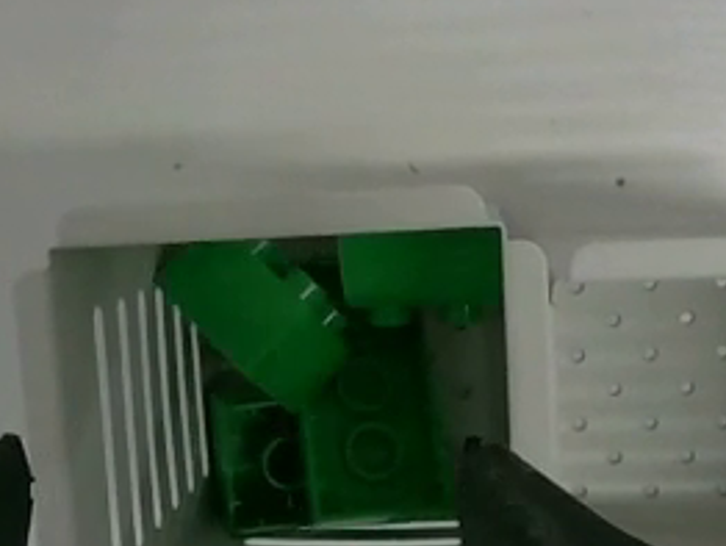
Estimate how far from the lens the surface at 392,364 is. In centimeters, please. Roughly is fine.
about 25cm
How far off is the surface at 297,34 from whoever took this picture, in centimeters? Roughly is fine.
about 27cm
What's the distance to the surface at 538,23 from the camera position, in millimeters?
about 266mm
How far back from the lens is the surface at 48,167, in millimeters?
about 282mm
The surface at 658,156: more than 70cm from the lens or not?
no
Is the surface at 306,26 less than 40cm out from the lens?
yes
